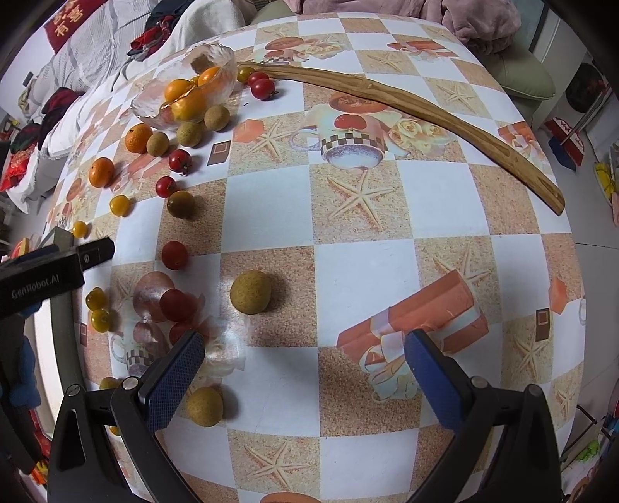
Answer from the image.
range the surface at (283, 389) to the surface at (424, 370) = 89 mm
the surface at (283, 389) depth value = 137 mm
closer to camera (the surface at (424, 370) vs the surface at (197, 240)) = The surface at (424, 370)
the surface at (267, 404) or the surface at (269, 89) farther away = The surface at (269, 89)
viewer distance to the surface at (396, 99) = 162 mm
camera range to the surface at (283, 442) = 128 mm
